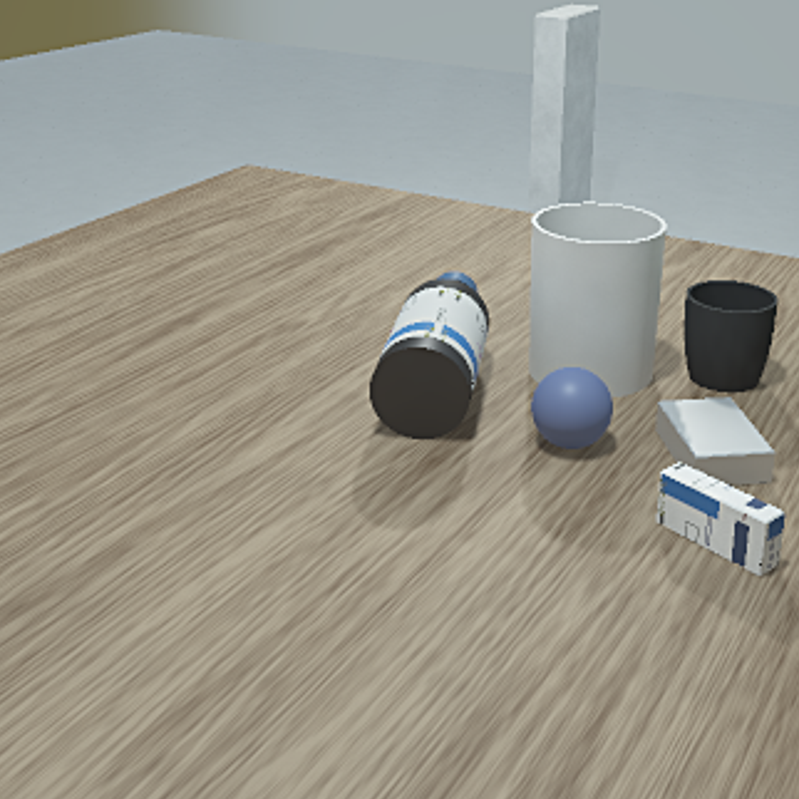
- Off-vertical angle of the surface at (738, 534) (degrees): 0°
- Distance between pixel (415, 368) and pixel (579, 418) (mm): 89 mm
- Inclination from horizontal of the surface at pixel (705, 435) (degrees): 0°
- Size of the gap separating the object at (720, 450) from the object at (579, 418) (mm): 28 mm
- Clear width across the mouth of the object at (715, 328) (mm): 49 mm
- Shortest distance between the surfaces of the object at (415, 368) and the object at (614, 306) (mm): 24 mm
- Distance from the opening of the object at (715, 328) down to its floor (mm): 50 mm
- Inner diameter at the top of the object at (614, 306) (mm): 72 mm
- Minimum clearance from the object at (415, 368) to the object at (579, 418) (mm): 32 mm
